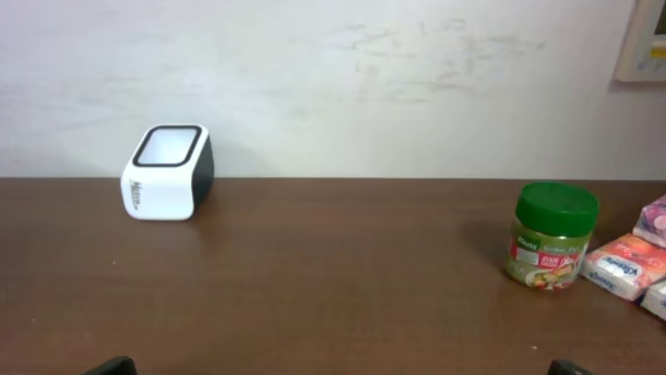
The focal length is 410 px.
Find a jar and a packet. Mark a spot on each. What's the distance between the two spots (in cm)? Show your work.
Jar: pixel (555, 209), depth: about 34.6 cm
Packet: pixel (629, 263), depth: about 37.6 cm
Difference in the image plane: about 9.7 cm
Depth difference = 37.6 - 34.6 = 3.0 cm
Distance = sqrt(difference in the image plane^2 + depth difference^2) = sqrt(9.7^2 + 3.0^2) = 10.2 cm
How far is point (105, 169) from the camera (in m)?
0.639
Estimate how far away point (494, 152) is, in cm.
59.6
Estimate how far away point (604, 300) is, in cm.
37.1
